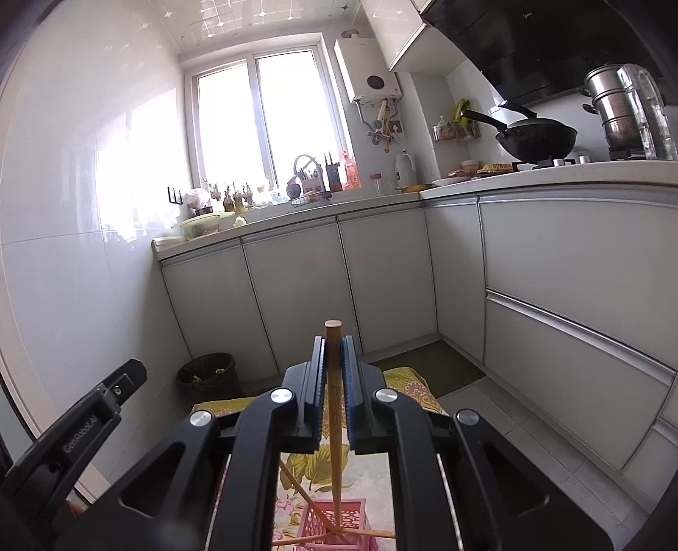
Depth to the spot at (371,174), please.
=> 156.5 centimetres
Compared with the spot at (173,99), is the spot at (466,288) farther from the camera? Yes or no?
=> no
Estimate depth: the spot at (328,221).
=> 105.6 centimetres
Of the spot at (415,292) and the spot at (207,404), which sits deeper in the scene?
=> the spot at (415,292)
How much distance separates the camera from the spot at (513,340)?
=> 68.9 centimetres
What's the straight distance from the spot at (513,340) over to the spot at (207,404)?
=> 95.8 centimetres
